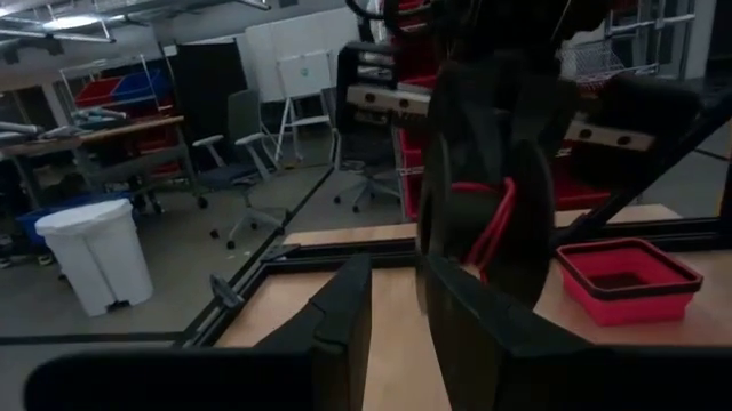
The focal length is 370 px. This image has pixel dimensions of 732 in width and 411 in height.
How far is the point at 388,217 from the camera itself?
113.12 inches

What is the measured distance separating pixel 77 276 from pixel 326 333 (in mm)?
2635

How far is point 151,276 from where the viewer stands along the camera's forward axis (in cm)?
254.6

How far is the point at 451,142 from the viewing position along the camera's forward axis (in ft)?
0.612

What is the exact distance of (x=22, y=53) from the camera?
4860 mm

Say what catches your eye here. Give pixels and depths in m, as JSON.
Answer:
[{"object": "white lidded waste bin", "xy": [93, 251], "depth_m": 2.048}]

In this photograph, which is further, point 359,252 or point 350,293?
point 359,252

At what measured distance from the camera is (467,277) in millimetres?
88

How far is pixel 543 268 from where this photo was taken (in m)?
0.131

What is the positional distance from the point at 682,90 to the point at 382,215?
276.1cm

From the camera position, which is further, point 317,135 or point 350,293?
point 317,135

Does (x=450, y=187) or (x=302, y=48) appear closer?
(x=450, y=187)

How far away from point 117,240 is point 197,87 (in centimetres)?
215.0

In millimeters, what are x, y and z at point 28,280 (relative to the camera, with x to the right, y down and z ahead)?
(-2592, 546, 2787)

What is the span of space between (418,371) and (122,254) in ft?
7.458

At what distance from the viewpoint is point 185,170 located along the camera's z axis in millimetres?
3628

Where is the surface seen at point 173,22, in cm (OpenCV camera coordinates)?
(-258.1, -247.2, 484.5)

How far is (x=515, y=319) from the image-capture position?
0.068 meters
